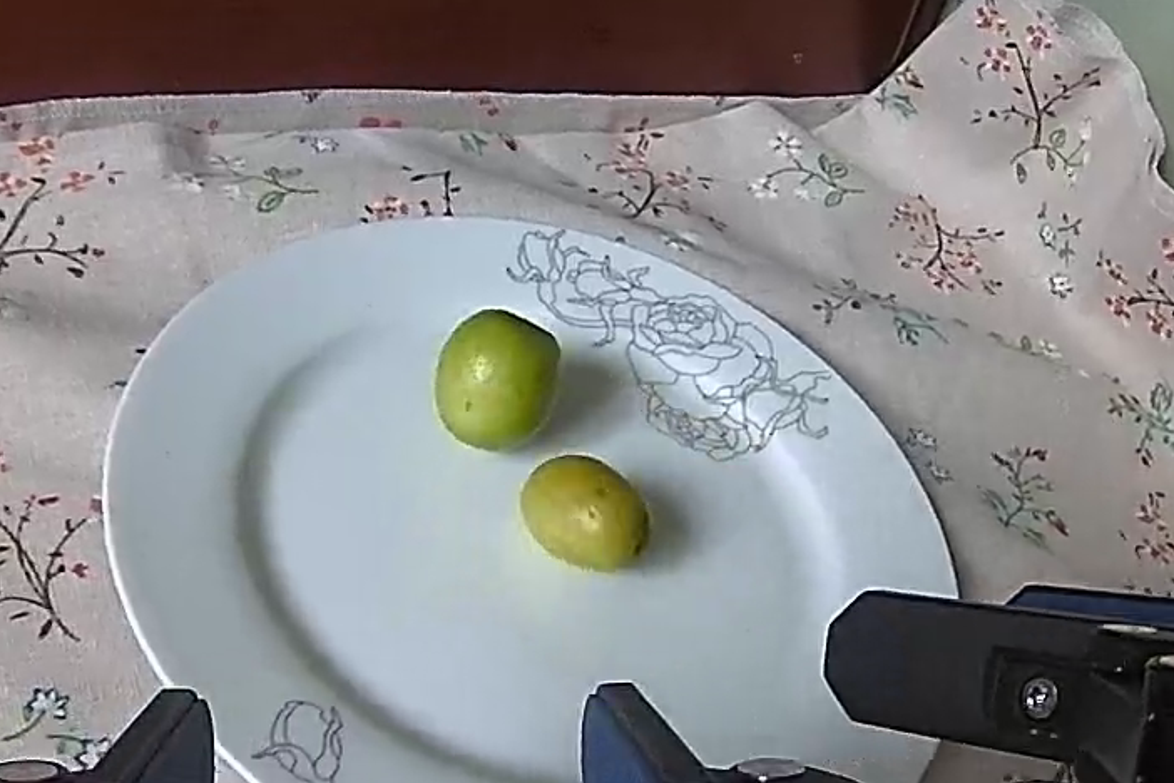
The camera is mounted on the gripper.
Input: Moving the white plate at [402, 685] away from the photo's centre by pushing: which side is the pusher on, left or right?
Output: Right.
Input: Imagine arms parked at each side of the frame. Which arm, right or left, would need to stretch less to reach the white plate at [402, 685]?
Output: Left.
